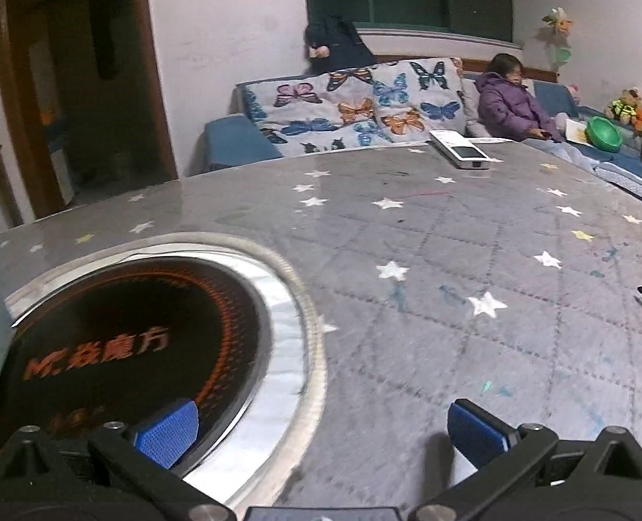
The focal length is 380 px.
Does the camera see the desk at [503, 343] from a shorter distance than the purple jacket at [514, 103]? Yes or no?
yes
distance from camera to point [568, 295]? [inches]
around 8.4 inches
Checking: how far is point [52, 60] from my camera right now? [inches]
around 106.8 inches
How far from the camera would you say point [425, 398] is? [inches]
around 6.2 inches
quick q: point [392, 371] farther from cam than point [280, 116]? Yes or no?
no
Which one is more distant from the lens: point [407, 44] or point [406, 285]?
point [407, 44]
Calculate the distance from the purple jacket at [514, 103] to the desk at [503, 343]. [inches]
around 77.2 inches
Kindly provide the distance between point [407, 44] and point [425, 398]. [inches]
around 105.9 inches
